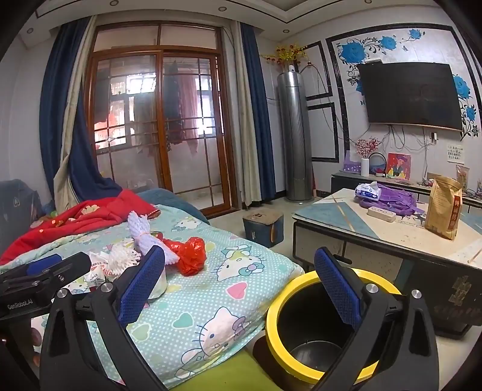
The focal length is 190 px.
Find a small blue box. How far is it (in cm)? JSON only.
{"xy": [263, 226], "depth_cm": 134.4}
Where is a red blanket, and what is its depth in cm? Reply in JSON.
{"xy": [89, 216], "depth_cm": 53.5}
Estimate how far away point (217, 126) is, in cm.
219.0
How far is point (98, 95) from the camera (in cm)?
129.2
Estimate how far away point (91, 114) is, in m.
1.279
